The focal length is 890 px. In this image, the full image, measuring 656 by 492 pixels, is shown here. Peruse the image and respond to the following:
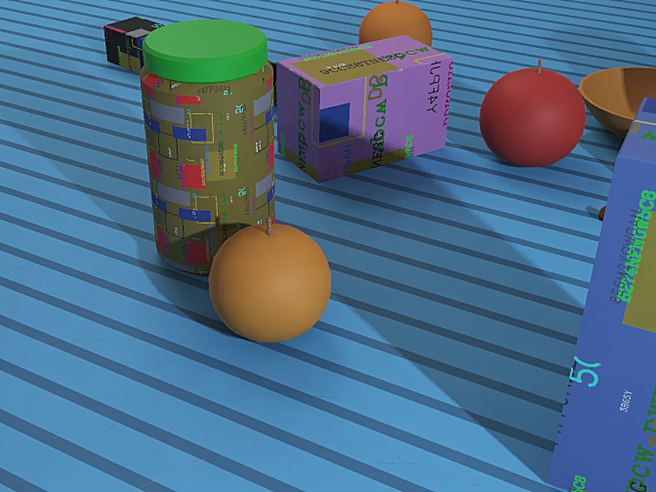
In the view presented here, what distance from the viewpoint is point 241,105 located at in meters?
0.495

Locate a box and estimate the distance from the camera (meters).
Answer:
[362, 105], 0.651 meters

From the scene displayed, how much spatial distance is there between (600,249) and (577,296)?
0.676 feet

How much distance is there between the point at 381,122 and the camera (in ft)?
2.193

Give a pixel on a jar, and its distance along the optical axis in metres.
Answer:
[207, 136], 0.497 metres

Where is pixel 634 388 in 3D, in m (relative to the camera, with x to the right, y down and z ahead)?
(0.125, 0.058, 0.370)

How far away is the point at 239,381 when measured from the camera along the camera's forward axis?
18.54 inches

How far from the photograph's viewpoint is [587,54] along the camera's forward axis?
0.911 m

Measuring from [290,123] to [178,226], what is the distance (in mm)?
175

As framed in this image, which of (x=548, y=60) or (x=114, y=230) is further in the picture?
(x=548, y=60)

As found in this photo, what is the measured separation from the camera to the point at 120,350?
49.0cm

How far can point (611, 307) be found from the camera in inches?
14.05

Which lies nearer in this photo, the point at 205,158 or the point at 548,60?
the point at 205,158

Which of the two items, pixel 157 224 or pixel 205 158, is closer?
pixel 205 158

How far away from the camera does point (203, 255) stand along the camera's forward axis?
21.22 inches

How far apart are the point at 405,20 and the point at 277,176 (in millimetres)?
237

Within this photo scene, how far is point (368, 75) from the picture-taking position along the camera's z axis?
0.643 meters

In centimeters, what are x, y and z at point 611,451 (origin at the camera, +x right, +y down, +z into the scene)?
(12.3, 8.9, 39.0)

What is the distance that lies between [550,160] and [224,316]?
308mm
